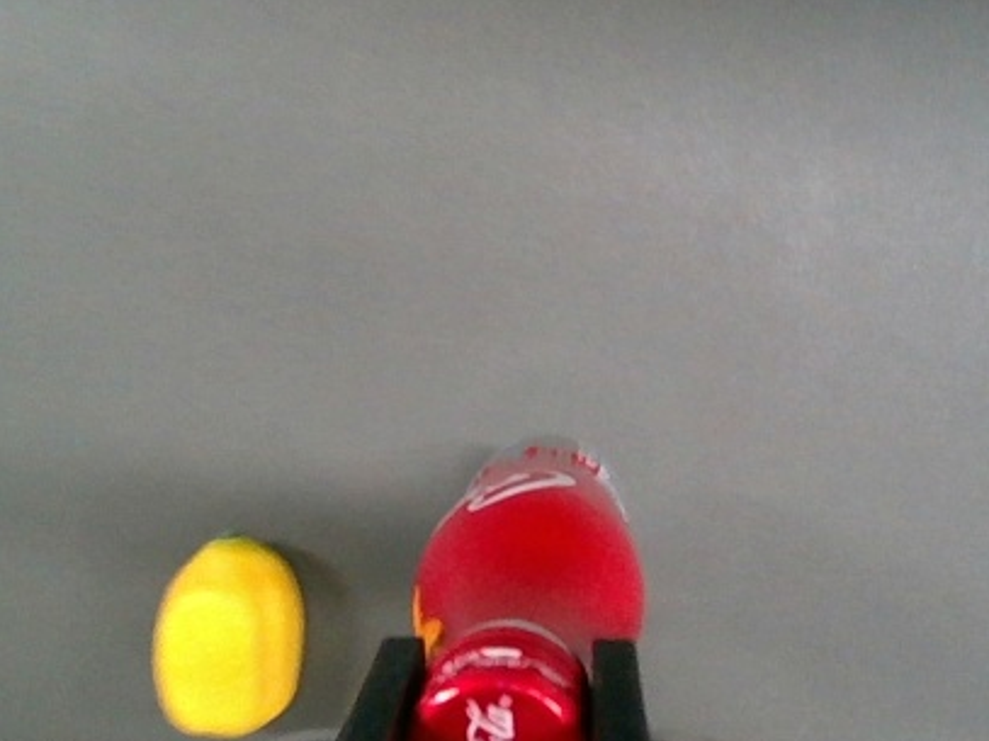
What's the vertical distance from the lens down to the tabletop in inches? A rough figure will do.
15
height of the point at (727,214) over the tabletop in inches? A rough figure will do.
0
